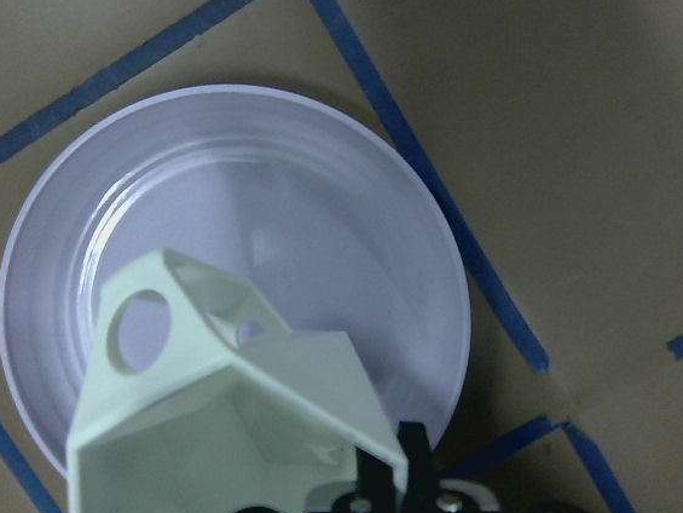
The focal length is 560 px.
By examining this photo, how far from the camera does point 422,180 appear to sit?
0.25 m

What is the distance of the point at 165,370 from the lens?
0.16m

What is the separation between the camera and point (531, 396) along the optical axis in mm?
259

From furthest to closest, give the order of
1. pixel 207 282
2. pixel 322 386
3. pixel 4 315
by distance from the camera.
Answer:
pixel 4 315, pixel 207 282, pixel 322 386

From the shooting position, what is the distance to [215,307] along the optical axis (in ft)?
0.73

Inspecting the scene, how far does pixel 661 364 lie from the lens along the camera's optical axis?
0.837 ft

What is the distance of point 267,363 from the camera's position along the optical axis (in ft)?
0.53

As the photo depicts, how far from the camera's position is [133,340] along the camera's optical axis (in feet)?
0.80

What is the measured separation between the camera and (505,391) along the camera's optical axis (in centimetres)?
25.9

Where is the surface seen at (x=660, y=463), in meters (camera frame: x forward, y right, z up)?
(0.261, 0.151, -0.098)

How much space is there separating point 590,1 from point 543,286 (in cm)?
12.5

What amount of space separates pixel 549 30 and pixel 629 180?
7.5 centimetres

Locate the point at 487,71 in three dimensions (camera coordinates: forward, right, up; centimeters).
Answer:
(24.1, 6.4, 8.0)

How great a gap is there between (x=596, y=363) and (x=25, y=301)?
25.8 centimetres

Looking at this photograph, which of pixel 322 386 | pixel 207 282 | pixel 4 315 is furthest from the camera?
pixel 4 315

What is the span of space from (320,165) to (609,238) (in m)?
0.13

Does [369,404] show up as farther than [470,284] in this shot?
No

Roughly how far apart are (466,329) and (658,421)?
107mm

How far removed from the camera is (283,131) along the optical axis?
9.38 inches

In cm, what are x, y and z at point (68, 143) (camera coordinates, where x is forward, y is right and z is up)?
(25.2, -12.2, 5.1)

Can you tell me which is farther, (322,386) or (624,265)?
(624,265)

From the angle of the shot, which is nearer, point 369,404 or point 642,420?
point 369,404

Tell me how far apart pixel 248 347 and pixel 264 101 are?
4.55 inches
